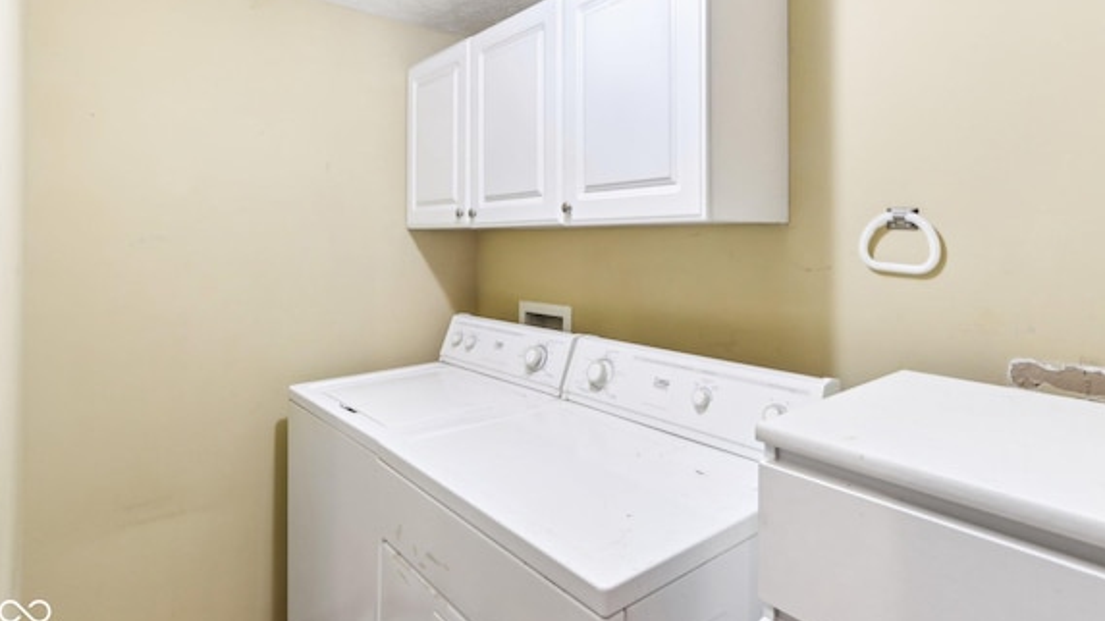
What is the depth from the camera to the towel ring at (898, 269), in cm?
126.7
